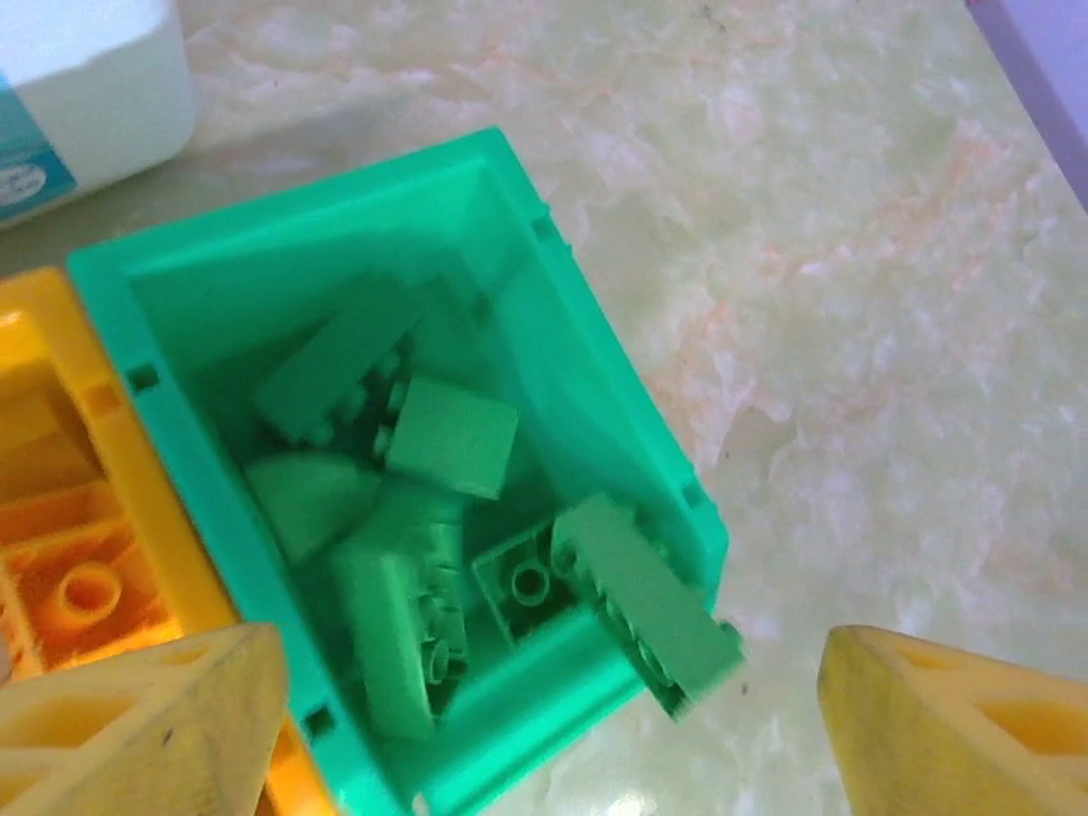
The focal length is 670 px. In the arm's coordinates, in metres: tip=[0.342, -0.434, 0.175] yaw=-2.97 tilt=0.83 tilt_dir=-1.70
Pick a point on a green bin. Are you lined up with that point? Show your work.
Green bin: at (633, 403)
Going straight down, the gripper lands at: (440, 604)
Error right in the image ≈ 0.048 m
Error up in the image ≈ 0.057 m
Image right, in the arm's axes = (cos(yaw), sin(yaw)) = (cos(-2.97), sin(-2.97)) = (-0.985, -0.171)
Image up, in the arm's axes = (-sin(yaw), cos(yaw)) = (0.171, -0.985)
Move = error right · image right + error up · image up = 0.048 · (-0.985, -0.171) + 0.057 · (0.171, -0.985) = (-0.038, -0.064) m
Target = tip + move = (0.342, -0.434) + (-0.038, -0.064) = (0.304, -0.498) m
Length of the move = √((-0.038)² + (-0.064)²) = 0.074 m
Lined up (within 0.02 m)? 0.074 ≥ 0.02, so no
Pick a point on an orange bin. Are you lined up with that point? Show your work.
Orange bin: at (60, 512)
Going straight down, the gripper lands at: (440, 604)
Error right in the image ≈ -0.102 m
Error up in the image ≈ 0.022 m
Image right, in the arm's axes = (cos(yaw), sin(yaw)) = (cos(-2.97), sin(-2.97)) = (-0.985, -0.171)
Image up, in the arm's axes = (-sin(yaw), cos(yaw)) = (0.171, -0.985)
Move = error right · image right + error up · image up = -0.102 · (-0.985, -0.171) + 0.022 · (0.171, -0.985) = (0.104, -0.004) m
Target = tip + move = (0.342, -0.434) + (0.104, -0.004) = (0.446, -0.438) m
Length of the move = √(0.104² + (-0.004)²) = 0.104 m
Lined up (within 0.02 m)? 0.104 ≥ 0.02, so no
